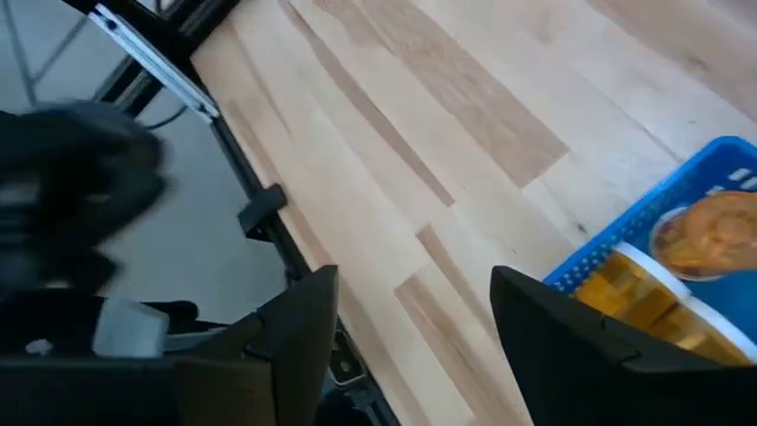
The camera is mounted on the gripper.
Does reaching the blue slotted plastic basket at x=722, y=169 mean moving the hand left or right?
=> right
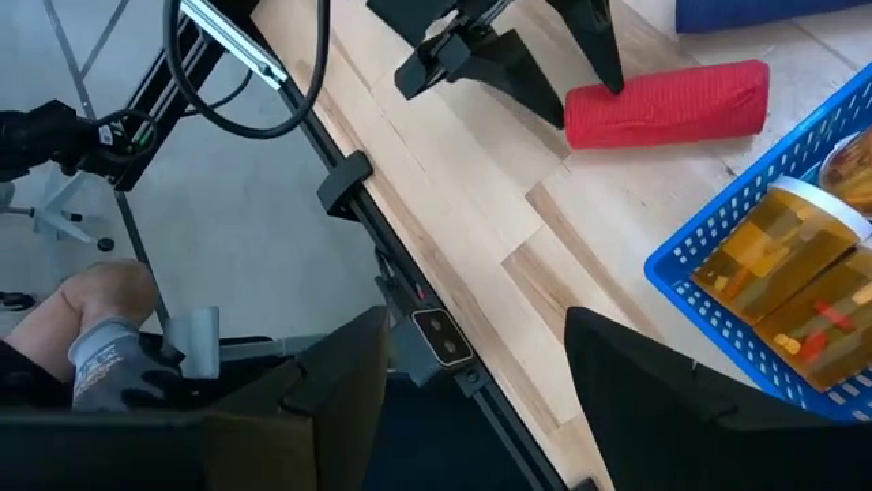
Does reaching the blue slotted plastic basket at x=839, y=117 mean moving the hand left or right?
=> right
